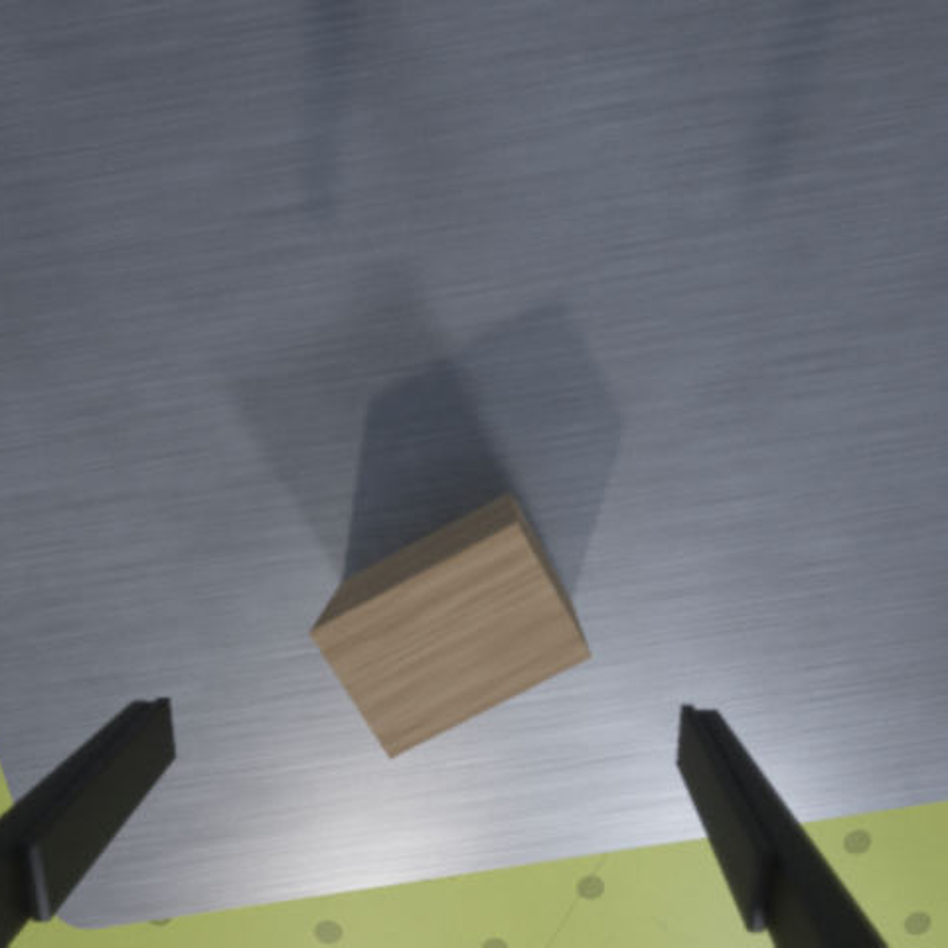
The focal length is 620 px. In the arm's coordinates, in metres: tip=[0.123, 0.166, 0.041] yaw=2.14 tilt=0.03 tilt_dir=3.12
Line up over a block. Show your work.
Block: at (449, 627)
Where the gripper would land: (439, 647)
Error right in the picture ≈ 0.001 m
Error up in the picture ≈ 0.004 m
Picture right, in the arm's axes = (cos(yaw), sin(yaw)) = (cos(2.14), sin(2.14)) = (-0.539, 0.842)
Picture up, in the arm's axes = (-sin(yaw), cos(yaw)) = (-0.842, -0.539)
Move = error right × picture right + error up × picture up = 0.001 × (-0.539, 0.842) + 0.004 × (-0.842, -0.539) = (-0.004, -0.001) m
Goal = tip + move = (0.123, 0.166) + (-0.004, -0.001) = (0.119, 0.165) m
Distance to move = √((-0.004)² + (-0.001)²) = 0.004 m
Lined up to begin with (within 0.02 m)? 0.004 < 0.02, so yes
